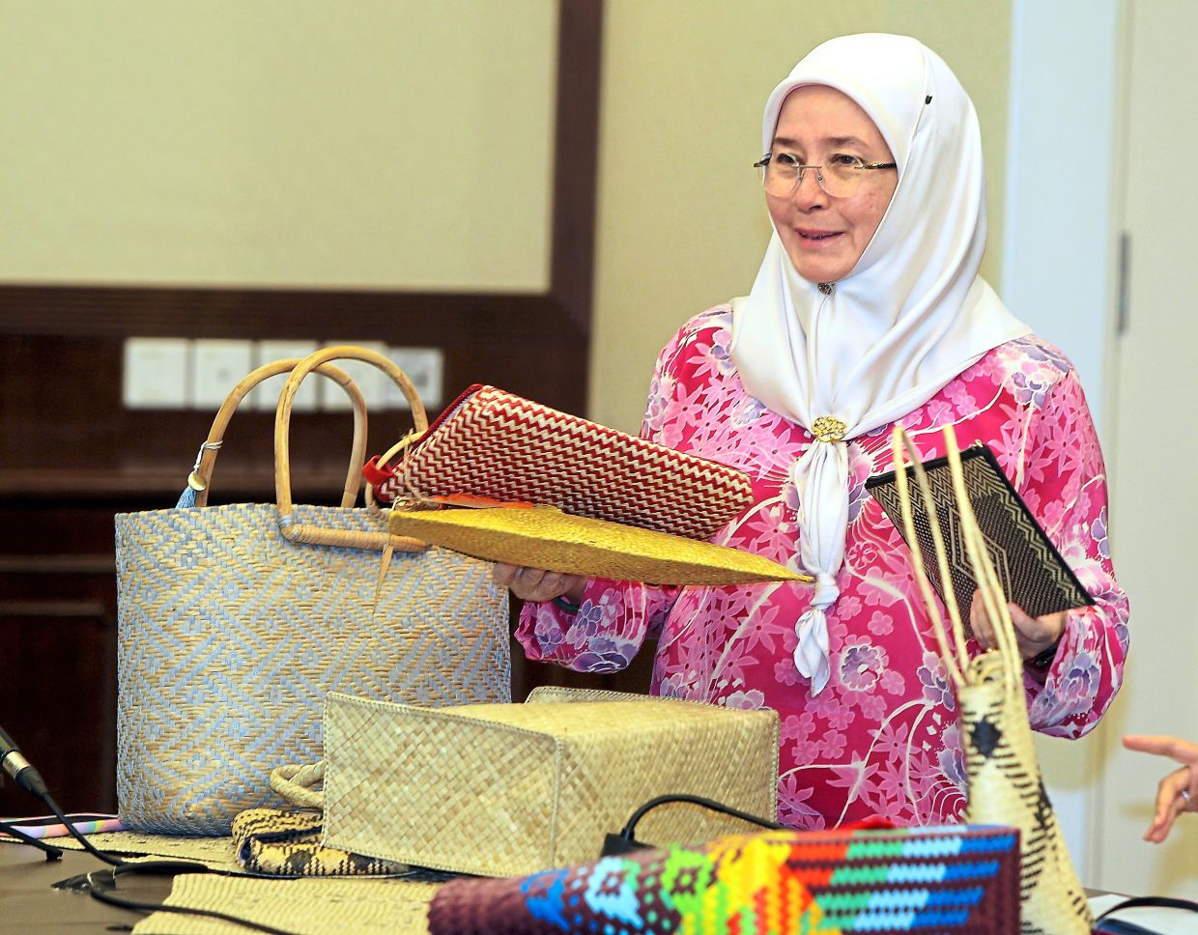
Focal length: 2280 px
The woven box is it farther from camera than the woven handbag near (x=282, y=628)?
No
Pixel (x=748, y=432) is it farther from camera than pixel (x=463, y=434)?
Yes
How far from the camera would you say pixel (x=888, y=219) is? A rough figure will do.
2.3 m
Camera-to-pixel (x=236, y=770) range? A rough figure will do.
2.1 m
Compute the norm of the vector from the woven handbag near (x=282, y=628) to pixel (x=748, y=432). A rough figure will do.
0.6 m
